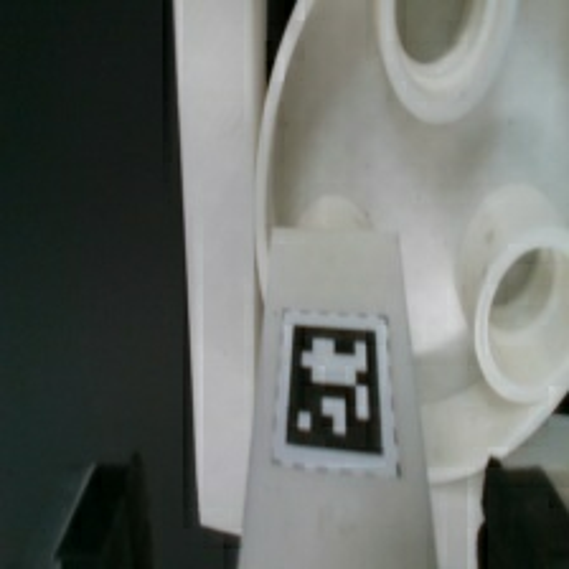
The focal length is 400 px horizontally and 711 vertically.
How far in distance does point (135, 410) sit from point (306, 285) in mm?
105

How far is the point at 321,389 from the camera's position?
0.288 feet

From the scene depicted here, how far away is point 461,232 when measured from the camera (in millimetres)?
132

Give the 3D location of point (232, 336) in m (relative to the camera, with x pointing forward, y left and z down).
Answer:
(0.126, 0.018, 0.010)

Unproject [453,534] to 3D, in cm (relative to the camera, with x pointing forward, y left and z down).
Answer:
(14.0, -5.7, 5.0)

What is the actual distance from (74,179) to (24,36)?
31 mm

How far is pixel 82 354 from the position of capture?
0.551 ft

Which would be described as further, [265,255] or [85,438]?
[85,438]

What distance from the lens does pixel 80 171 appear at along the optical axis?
0.148 meters

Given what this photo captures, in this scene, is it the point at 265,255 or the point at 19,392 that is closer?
the point at 265,255

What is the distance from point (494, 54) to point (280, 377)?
0.249ft

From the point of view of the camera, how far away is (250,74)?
10.7 cm

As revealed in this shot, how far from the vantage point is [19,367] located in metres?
0.172

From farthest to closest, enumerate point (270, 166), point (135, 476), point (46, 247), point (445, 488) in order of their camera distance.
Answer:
point (46, 247), point (445, 488), point (270, 166), point (135, 476)

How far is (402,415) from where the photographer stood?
8.4 cm

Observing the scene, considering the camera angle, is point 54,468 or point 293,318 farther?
point 54,468

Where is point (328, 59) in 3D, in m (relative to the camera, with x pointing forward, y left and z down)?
(0.120, -0.012, -0.037)

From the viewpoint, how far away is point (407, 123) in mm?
125

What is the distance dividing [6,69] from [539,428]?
0.200 metres

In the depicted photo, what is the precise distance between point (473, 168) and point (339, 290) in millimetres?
57

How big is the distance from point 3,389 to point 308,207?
5.67 inches

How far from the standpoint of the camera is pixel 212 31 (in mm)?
103

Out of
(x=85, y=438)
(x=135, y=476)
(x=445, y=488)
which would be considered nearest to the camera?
(x=135, y=476)
